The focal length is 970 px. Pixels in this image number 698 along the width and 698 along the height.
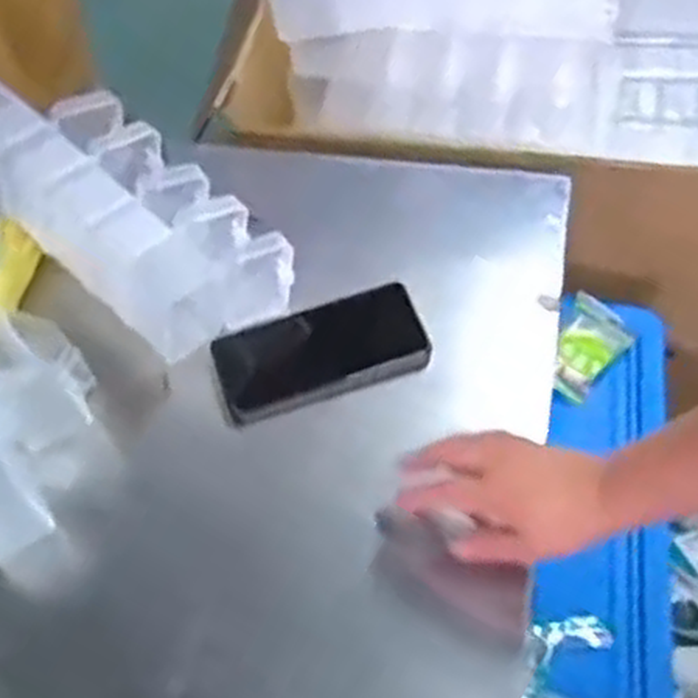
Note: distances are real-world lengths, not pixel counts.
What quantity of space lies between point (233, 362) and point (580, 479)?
35.2cm

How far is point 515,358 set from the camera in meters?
0.754

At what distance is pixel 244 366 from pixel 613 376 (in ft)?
1.199

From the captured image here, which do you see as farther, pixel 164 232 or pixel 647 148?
pixel 647 148

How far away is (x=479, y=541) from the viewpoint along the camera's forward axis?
60.8cm

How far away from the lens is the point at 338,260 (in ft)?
2.643

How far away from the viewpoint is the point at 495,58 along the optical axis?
3.068 feet

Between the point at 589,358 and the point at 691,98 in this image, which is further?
the point at 691,98

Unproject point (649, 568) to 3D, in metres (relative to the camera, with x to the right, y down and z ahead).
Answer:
(0.256, 0.187, 0.814)

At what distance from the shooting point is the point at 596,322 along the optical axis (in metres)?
0.955

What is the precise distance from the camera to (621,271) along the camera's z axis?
3.310 ft

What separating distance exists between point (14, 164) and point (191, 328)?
0.183 m

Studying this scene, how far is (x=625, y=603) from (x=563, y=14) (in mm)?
541

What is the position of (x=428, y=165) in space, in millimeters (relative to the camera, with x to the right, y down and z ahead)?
(70, -160, 878)

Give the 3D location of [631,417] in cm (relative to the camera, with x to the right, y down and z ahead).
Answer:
(27.6, 6.7, 94.5)

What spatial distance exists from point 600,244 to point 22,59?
76.0cm

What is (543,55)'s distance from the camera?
3.089 ft

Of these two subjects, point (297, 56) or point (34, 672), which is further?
point (297, 56)

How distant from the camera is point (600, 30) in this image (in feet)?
3.125

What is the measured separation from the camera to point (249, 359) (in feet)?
2.735

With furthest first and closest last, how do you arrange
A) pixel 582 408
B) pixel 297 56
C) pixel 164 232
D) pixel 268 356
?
pixel 297 56
pixel 582 408
pixel 268 356
pixel 164 232

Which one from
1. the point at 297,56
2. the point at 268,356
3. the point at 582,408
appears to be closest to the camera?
the point at 268,356

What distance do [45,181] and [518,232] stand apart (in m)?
0.384
